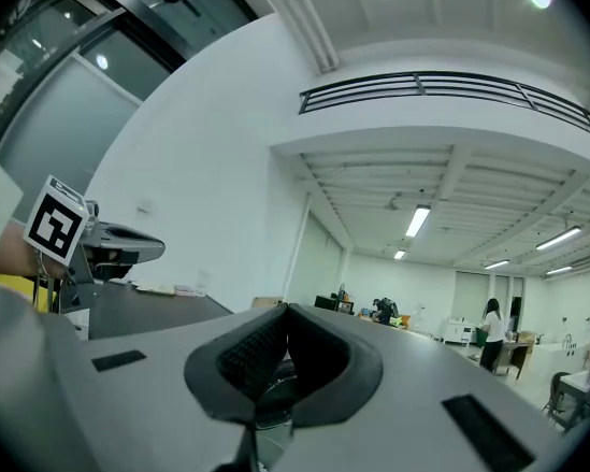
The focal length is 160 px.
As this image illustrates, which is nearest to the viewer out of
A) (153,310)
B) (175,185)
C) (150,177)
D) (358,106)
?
(153,310)

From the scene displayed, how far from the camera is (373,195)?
2600 millimetres

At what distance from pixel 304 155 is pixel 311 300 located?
10.308 feet

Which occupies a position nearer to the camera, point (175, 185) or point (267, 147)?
point (175, 185)

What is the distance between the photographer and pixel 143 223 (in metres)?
0.818

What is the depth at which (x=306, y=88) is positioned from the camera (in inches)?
90.05

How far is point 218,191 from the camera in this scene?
4.237 ft

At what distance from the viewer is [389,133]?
1183 millimetres

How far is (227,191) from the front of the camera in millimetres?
1367

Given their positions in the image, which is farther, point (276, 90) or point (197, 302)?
point (276, 90)

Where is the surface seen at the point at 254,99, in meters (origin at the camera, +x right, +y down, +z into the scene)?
(-0.437, -1.487, 1.407)

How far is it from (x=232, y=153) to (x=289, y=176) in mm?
998

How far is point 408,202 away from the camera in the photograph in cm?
244.9

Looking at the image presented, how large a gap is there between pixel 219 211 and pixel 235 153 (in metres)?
0.579

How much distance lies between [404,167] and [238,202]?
2070 millimetres

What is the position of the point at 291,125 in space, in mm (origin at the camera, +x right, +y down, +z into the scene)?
(-30, -1307, 1681)

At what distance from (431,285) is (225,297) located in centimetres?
619.5

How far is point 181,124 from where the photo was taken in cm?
88.8

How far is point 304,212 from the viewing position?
8.782 feet

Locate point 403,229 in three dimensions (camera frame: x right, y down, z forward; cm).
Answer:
(256.6, -13.3, 344.8)

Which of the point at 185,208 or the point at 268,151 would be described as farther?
the point at 268,151

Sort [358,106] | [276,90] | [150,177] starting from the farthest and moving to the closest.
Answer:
1. [276,90]
2. [358,106]
3. [150,177]

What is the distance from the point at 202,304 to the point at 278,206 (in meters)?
1.578
